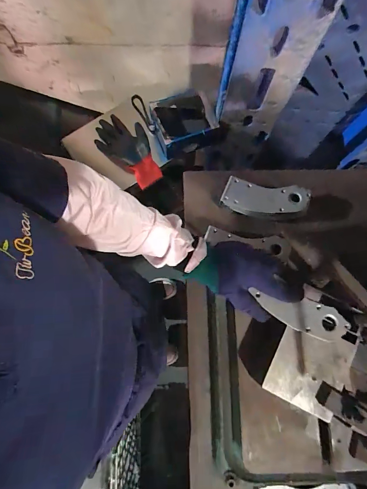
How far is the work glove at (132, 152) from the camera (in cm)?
79.6
